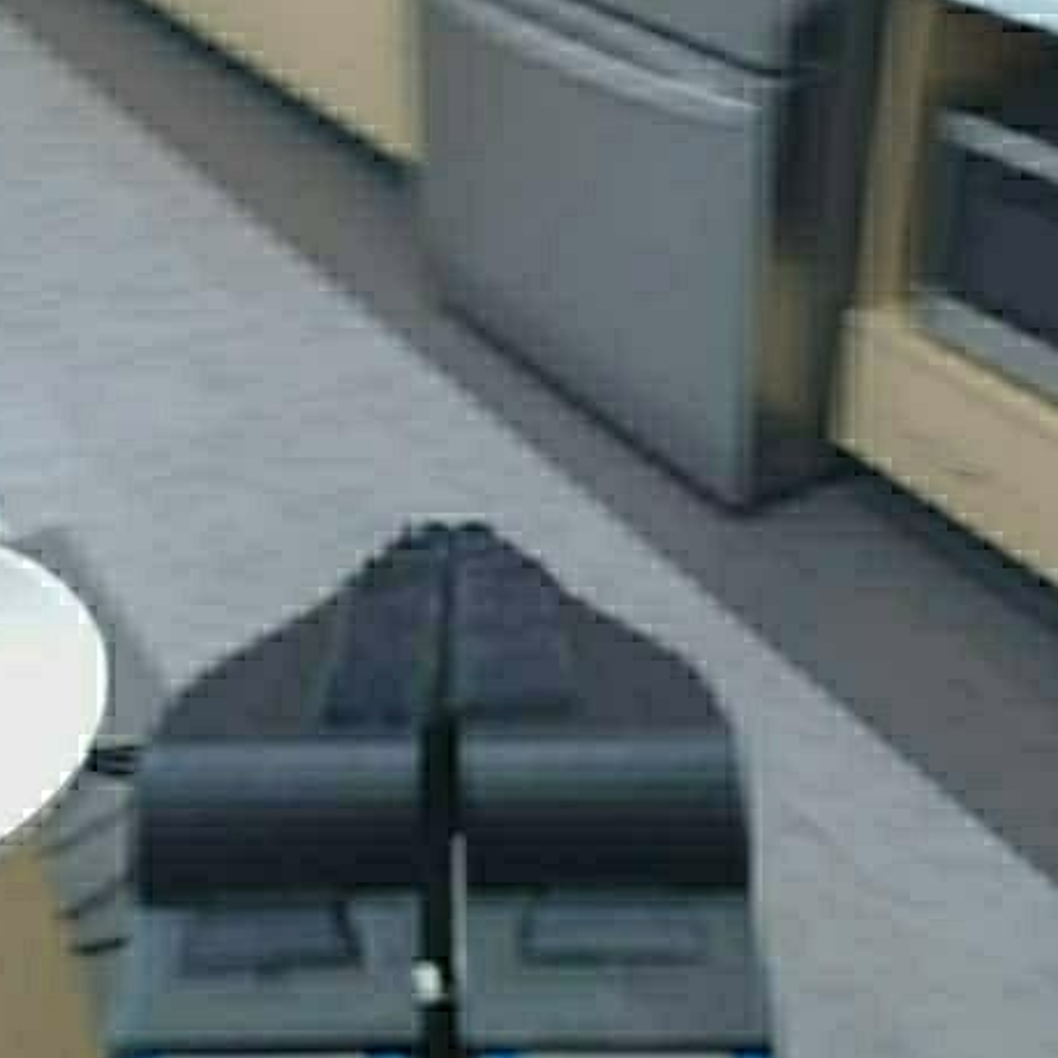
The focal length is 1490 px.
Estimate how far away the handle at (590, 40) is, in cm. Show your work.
True size ≈ 8.0 cm
Edges: (575, 77), (601, 17)
Size in the image = sqrt((601 - 575)^2 + (77 - 17)^2) = 65 px
Depth = focal length * true size / size in the image = 1490 * 8.0 / 65 = 183.4 cm
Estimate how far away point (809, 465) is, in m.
1.956
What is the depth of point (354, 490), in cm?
206.8
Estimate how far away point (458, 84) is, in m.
2.085
